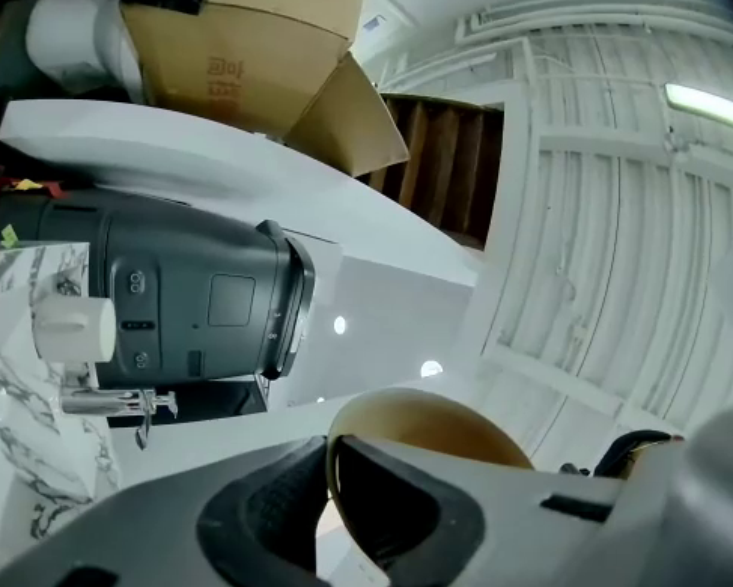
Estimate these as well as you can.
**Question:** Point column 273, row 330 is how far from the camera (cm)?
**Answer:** 69.0cm

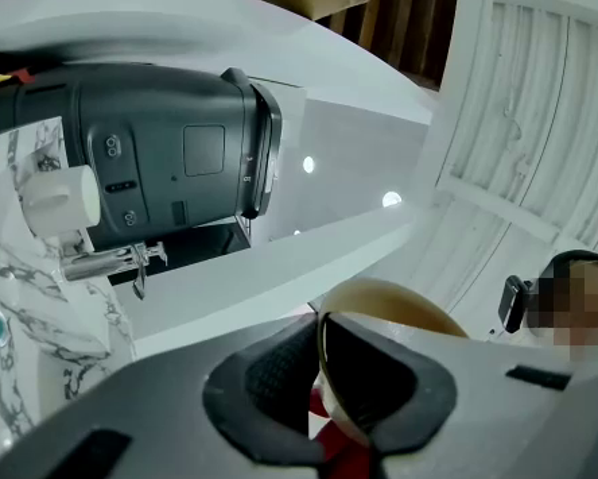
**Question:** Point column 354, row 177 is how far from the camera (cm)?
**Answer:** 371.1cm

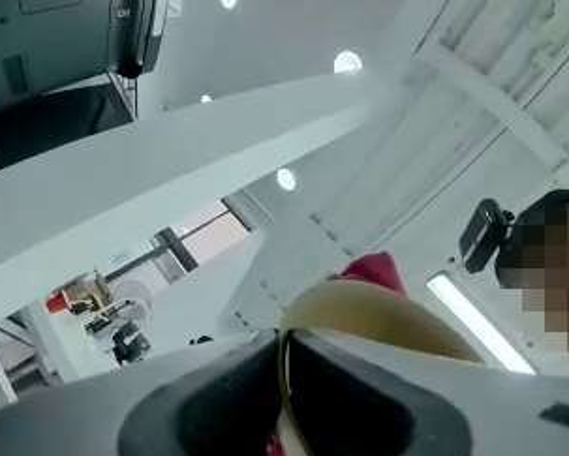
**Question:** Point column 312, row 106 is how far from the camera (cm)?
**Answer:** 102.5cm

